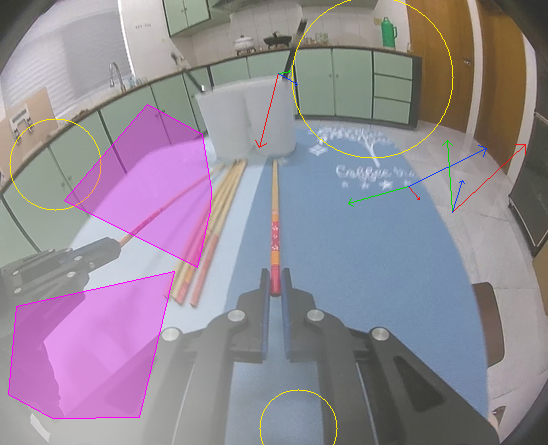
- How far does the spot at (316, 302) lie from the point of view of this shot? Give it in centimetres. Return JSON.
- {"value_cm": 15.2}
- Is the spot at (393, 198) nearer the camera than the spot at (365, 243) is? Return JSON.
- {"value": false}
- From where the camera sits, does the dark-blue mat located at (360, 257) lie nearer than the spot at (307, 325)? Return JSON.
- {"value": false}
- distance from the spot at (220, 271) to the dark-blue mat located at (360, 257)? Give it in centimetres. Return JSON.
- {"value_cm": 12.7}
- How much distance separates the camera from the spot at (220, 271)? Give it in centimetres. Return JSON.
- {"value_cm": 18.6}
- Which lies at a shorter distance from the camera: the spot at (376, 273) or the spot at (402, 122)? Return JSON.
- {"value": "spot at (376, 273)"}
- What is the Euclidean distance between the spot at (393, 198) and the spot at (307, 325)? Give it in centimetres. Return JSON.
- {"value_cm": 21.0}
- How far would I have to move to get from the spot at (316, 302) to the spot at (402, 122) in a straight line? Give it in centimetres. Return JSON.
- {"value_cm": 212.2}
